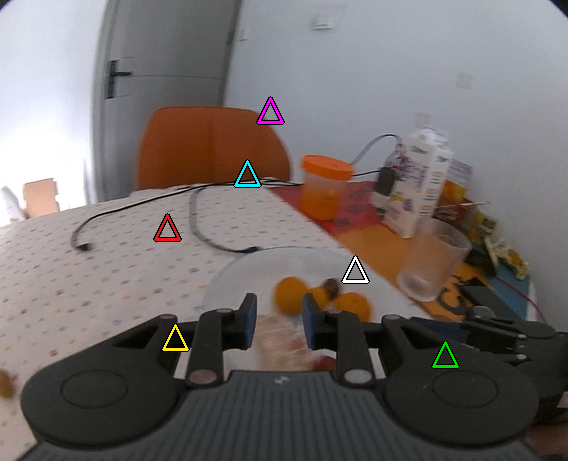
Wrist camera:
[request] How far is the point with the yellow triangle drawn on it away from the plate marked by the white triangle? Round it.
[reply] 10 in
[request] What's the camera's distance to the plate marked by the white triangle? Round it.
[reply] 12 in
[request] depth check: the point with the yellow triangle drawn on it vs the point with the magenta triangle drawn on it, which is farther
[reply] the point with the magenta triangle drawn on it
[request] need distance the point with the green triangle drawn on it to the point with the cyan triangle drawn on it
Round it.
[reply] 30 in
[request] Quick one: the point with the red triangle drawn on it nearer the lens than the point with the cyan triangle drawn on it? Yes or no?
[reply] yes
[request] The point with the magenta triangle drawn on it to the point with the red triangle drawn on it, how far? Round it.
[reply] 43 in
